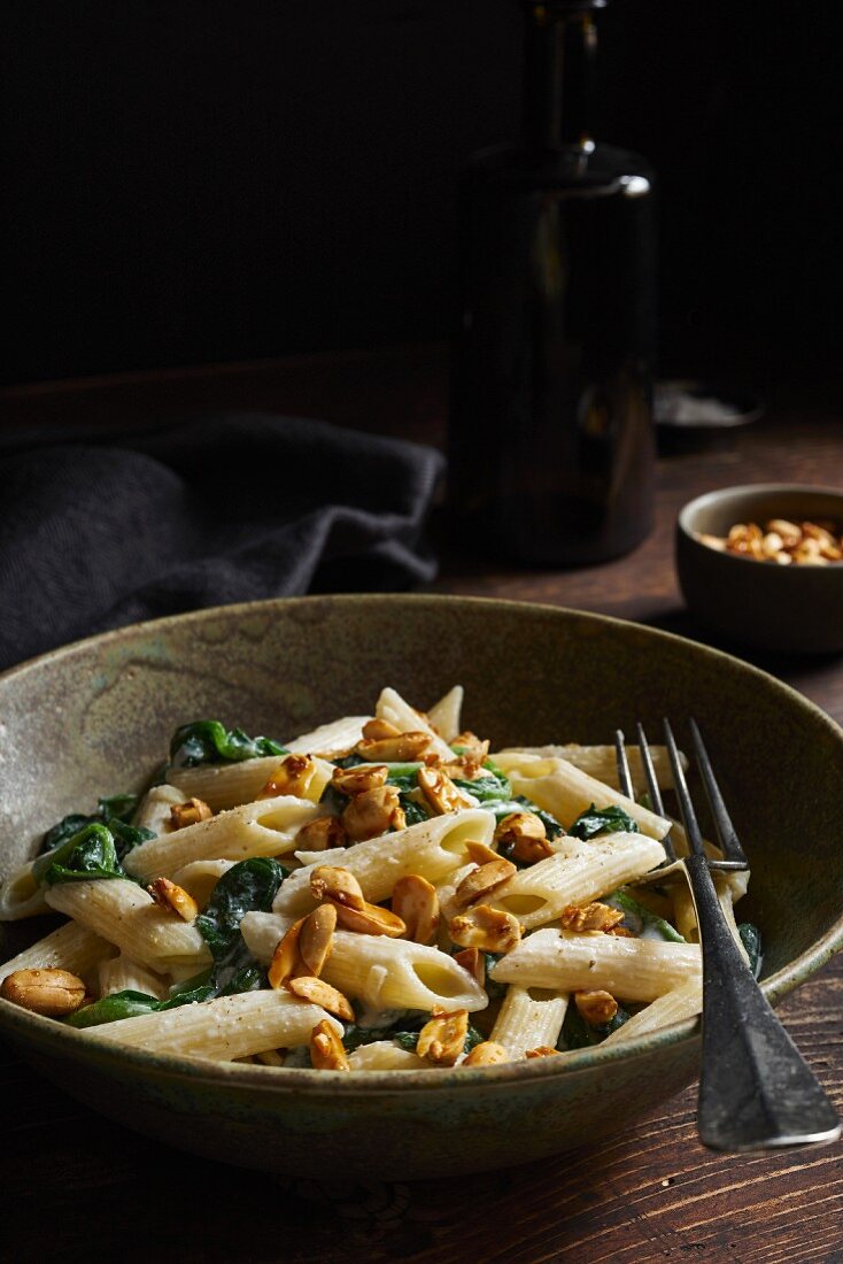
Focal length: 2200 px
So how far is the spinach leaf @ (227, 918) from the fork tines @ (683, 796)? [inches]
A string stretched from the spinach leaf @ (227, 918) to the fork tines @ (683, 796) would measure 4.1 in.
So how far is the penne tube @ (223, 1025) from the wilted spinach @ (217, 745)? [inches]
A string stretched from the penne tube @ (223, 1025) to the wilted spinach @ (217, 745) would measure 4.2 in.
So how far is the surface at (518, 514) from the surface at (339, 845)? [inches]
A string stretched from the surface at (518, 514) to the surface at (339, 845) would measure 9.3 in.
